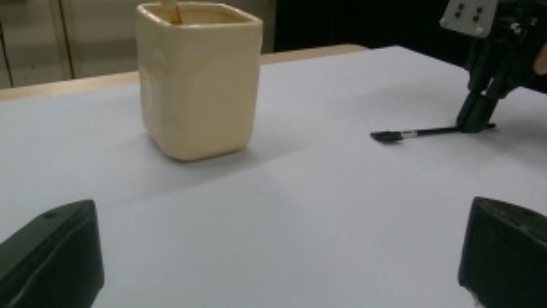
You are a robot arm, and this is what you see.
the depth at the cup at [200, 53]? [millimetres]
Close to 273 mm.
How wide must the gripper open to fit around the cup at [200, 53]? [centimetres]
I'd put it at 9.5 cm.
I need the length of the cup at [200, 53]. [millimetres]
I'd guess 135 mm.
